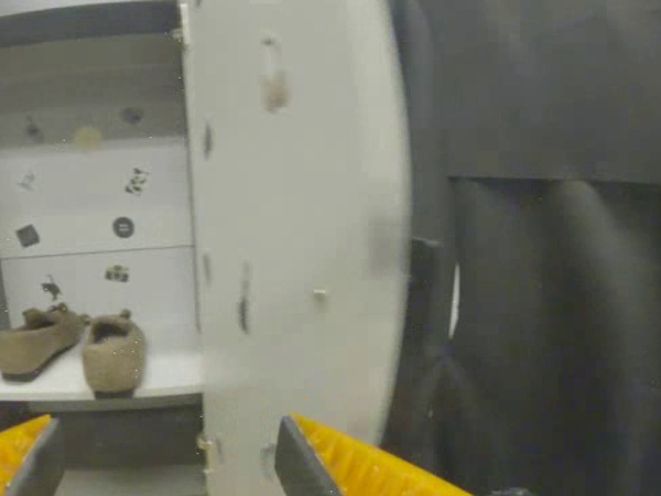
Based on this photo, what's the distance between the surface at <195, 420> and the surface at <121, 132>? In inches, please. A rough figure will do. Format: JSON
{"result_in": 24}
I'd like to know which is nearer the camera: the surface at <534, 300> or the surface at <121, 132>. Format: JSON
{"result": "surface at <121, 132>"}
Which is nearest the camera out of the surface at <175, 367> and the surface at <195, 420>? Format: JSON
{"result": "surface at <175, 367>"}
